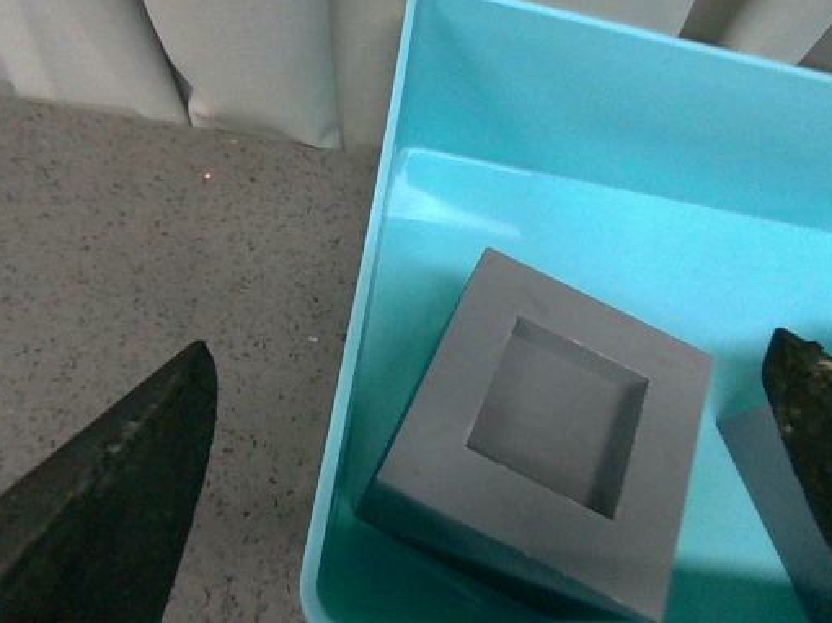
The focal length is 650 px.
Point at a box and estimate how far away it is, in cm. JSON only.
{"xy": [537, 467], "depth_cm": 20.1}
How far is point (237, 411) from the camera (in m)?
0.271
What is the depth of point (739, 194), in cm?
36.6
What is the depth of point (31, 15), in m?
0.295
